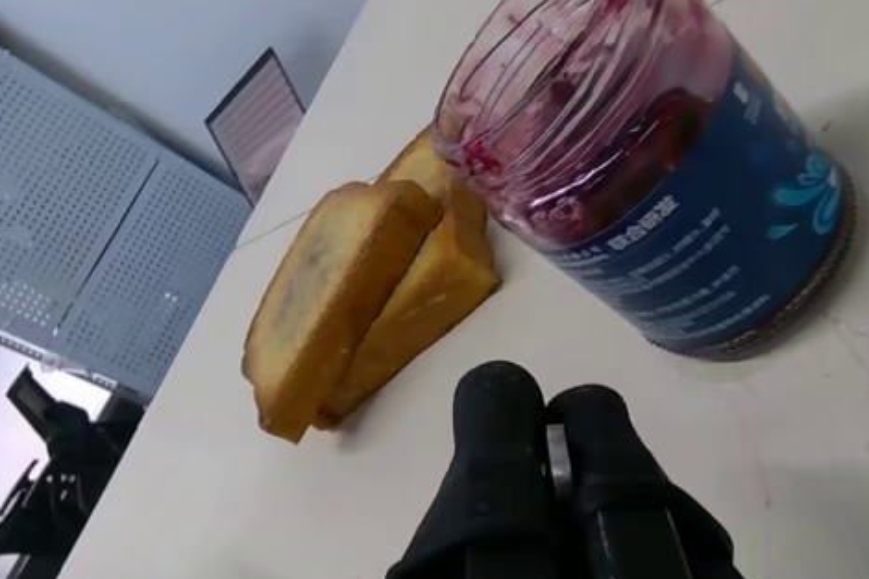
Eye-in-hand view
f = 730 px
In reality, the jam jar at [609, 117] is 2.0 inches wide.
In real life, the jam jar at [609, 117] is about 3.6 inches long.
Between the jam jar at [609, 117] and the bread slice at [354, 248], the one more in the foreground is the jam jar.
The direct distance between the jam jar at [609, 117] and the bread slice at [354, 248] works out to 7.2 inches.
